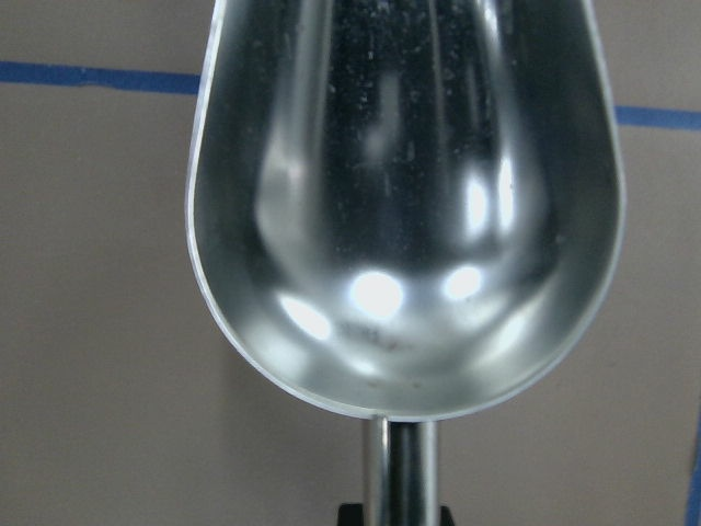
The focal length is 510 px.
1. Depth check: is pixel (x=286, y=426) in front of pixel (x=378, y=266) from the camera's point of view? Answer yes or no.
no
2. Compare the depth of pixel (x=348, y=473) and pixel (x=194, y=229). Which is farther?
pixel (x=348, y=473)
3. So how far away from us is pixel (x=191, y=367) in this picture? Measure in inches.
10.6 inches
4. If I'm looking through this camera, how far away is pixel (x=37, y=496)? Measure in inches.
10.7 inches
